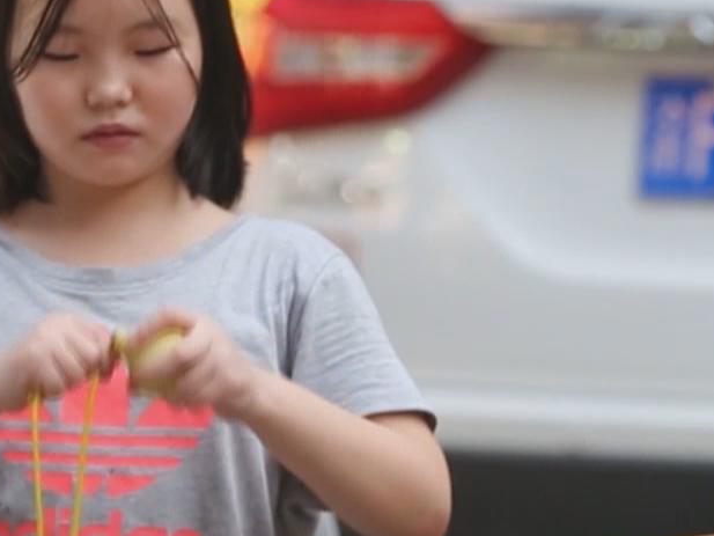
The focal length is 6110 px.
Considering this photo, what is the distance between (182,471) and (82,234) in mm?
252

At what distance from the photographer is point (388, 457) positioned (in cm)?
425

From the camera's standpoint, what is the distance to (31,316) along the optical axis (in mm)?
4332

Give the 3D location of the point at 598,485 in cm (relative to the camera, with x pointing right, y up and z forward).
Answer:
(31, -28, 787)

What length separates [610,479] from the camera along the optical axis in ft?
25.8

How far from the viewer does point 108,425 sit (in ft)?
14.0

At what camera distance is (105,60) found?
14.0ft

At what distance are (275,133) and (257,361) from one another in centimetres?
400

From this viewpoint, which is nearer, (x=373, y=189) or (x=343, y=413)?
(x=343, y=413)

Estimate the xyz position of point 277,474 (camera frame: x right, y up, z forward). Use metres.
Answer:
(-0.06, -0.15, 4.42)

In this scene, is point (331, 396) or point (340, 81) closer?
point (331, 396)

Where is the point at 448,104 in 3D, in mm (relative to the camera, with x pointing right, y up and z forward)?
(121, 216, 8090)

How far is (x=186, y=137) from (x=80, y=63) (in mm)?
250

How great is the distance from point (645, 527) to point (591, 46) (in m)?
0.63

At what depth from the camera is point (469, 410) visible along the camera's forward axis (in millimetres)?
8028

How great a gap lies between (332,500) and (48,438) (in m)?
0.20

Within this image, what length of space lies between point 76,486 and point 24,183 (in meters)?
0.42

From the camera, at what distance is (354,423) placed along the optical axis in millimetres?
4210

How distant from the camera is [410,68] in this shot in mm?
8107

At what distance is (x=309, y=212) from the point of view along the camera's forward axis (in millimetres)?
8239
